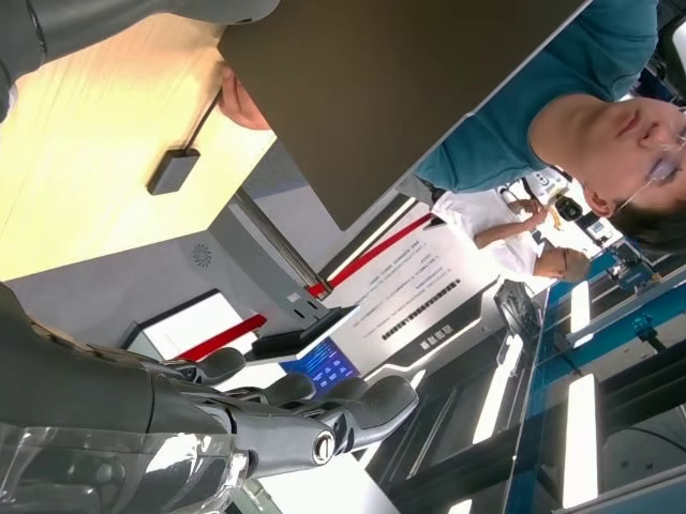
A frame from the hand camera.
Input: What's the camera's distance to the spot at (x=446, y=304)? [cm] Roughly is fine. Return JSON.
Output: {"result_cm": 648}
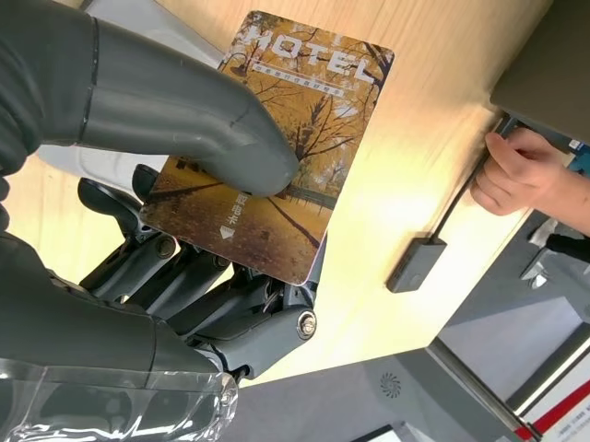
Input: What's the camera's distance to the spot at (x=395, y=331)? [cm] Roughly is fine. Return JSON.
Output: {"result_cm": 57}
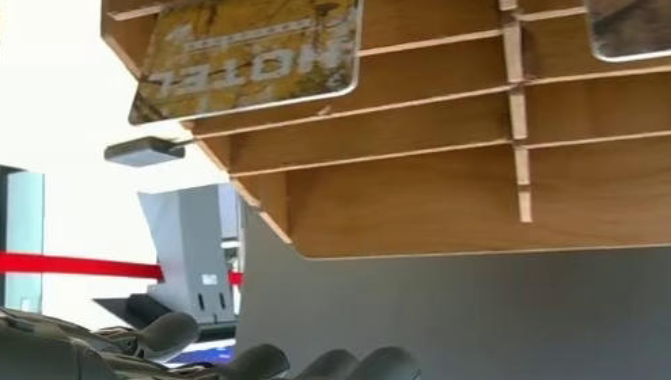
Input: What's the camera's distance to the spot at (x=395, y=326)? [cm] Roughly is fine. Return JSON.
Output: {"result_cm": 36}
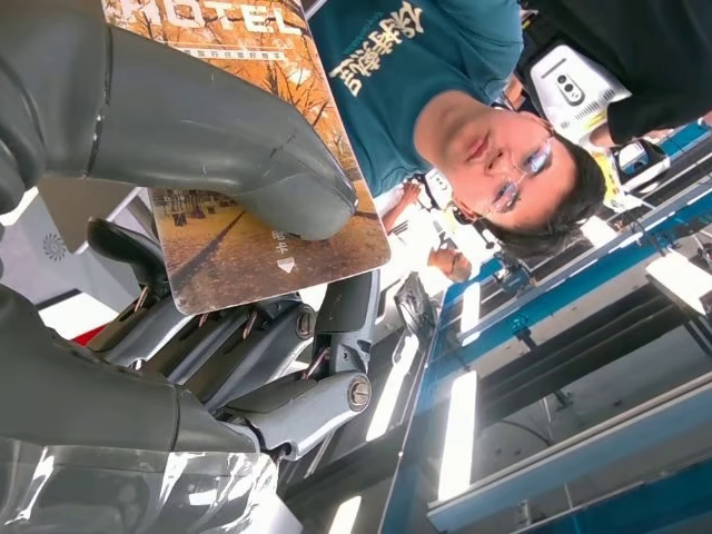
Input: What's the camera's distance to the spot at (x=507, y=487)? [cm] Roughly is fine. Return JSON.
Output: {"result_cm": 238}
